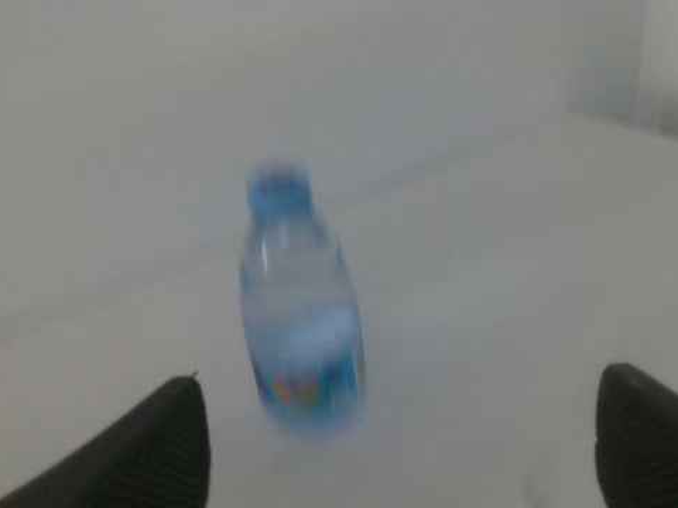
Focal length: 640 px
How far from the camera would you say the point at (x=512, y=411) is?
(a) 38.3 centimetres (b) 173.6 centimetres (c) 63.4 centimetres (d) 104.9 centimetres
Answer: a
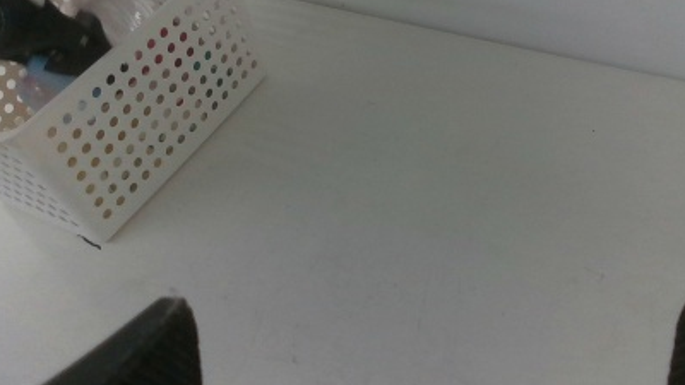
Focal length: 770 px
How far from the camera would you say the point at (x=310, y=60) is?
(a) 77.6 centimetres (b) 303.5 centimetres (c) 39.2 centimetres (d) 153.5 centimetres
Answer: a
